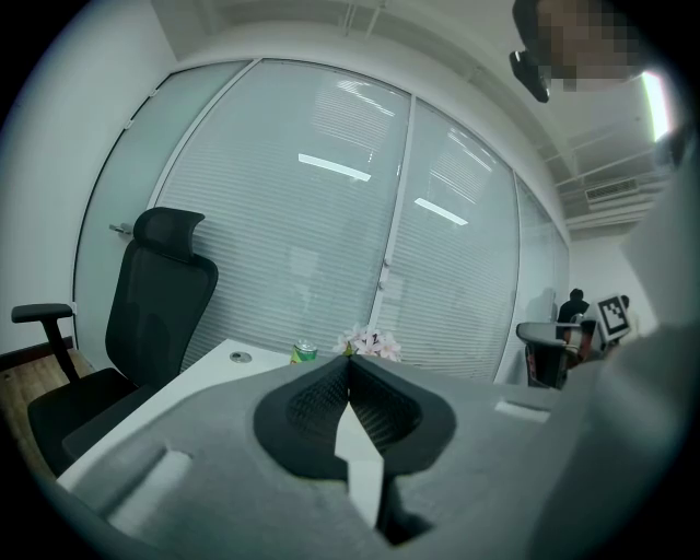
The camera sees point (405,245) at a depth of 69.7 cm.
The z-distance from the camera to point (371,310) is 65.9 cm.
The camera sees point (245,226) at a depth of 55.5 cm.
From the look of it, point (202,331) is 51.1 cm from the camera.
When point (481,251) and point (249,249) are compared by distance to the camera, the closer is point (249,249).
The distance from the camera to point (303,146) comes out to 59.6 cm.
The direct distance between point (481,251) and point (405,245) works out to 54.9 cm.
The vector from point (245,226) to point (303,146) has a length of 43.3 cm.
